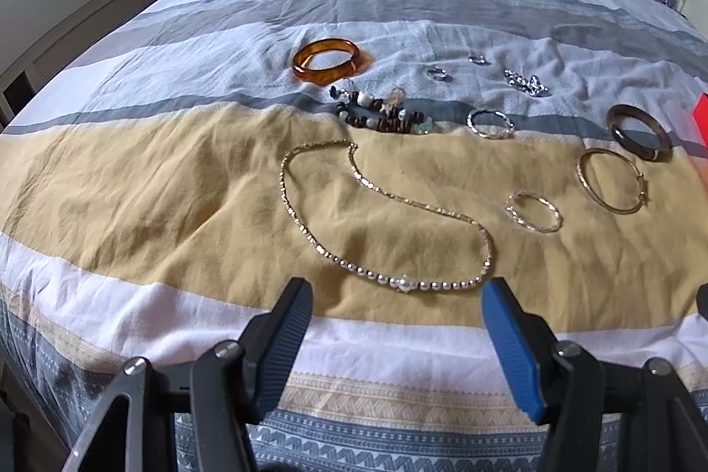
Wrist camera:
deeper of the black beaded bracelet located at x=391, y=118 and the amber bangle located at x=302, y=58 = The amber bangle
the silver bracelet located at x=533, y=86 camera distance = 13 inches
